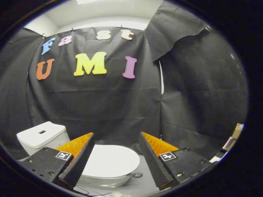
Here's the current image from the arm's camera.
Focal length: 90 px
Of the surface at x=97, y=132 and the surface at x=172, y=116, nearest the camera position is the surface at x=172, y=116.
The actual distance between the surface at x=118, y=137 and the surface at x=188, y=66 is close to 1.233 m.
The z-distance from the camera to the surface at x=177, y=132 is 0.726 m.
